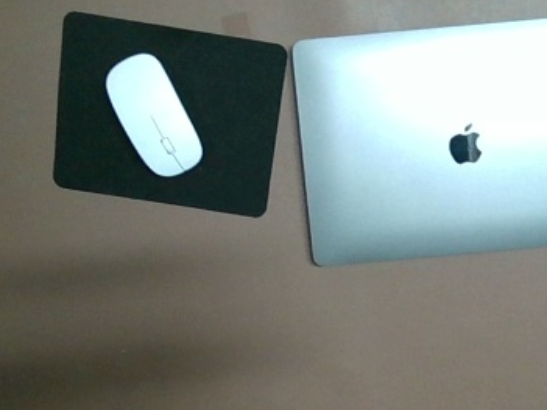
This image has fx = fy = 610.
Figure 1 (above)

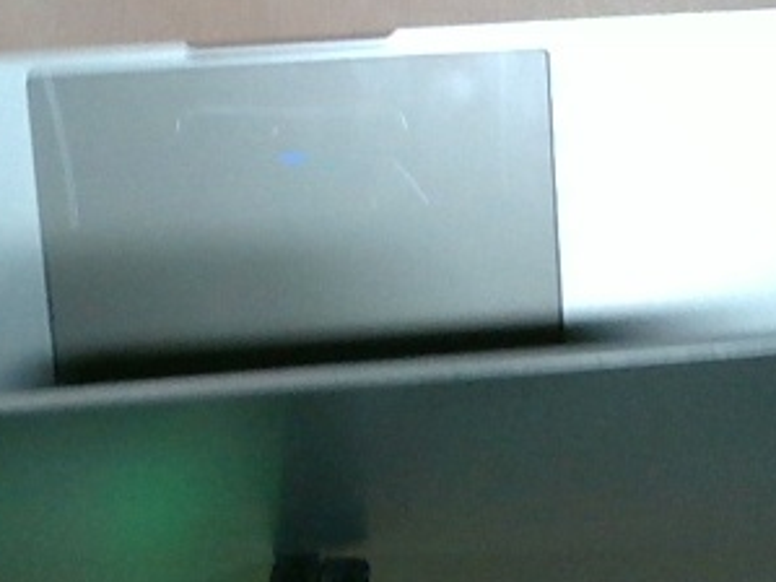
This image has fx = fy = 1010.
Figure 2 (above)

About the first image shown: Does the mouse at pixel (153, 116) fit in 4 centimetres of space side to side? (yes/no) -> No.
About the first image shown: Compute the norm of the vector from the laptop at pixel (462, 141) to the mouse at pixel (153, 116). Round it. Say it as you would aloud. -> Twenty-eight centimetres.
